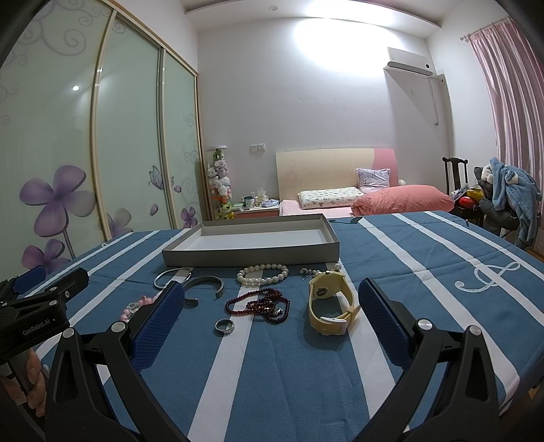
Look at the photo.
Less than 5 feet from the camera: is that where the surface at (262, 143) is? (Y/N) N
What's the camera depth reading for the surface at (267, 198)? approx. 7.7 feet
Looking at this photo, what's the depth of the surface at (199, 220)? approx. 7.3 feet
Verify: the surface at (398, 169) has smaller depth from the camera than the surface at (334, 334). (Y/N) N
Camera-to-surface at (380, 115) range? approx. 7.0 feet
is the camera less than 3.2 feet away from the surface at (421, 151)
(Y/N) N
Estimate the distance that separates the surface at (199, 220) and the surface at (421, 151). approx. 9.7 feet
